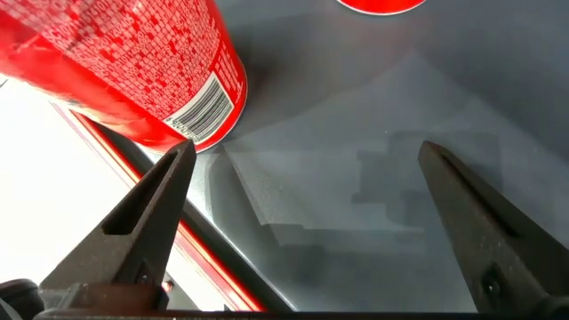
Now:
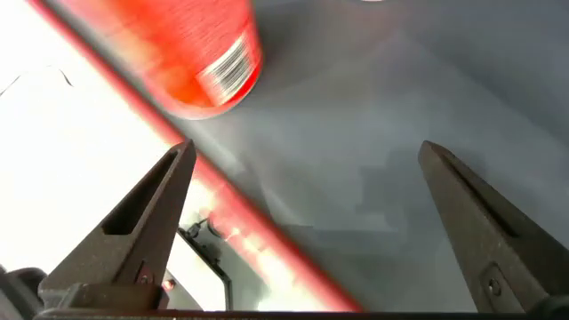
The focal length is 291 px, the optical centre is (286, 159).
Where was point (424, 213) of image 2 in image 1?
[439, 294]
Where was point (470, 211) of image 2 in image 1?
on the gripper
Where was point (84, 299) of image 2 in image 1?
on the gripper
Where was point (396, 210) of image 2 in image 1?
[404, 288]
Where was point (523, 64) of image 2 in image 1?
out of view
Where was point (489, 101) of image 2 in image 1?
[525, 150]
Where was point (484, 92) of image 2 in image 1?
[518, 137]
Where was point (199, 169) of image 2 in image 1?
hidden
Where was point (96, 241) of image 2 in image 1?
on the gripper
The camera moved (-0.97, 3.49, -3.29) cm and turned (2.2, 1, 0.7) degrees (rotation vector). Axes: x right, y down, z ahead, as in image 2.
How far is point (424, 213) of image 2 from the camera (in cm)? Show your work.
Match in image 1: (439, 294)
Lens distortion: small
Without the rotation = (439, 294) rotated by (-2.2, -1, -0.7) degrees = (437, 305)
Shift in y = 305 - 213 = 92 px
Pixels from centre = 305 - 159 = 146 px
Depth = (focal length · move down - pixels from centre · move ahead) / shift = (291 · 3.49 - 146 · (-3.29)) / 92 = (1015.59 - (-480.34)) / 92 = 1495.93 / 92 = 16.3 cm
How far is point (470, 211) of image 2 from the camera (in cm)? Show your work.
Match in image 1: it moves with the camera, so can't triangulate
Depth ≈ 8.8 cm
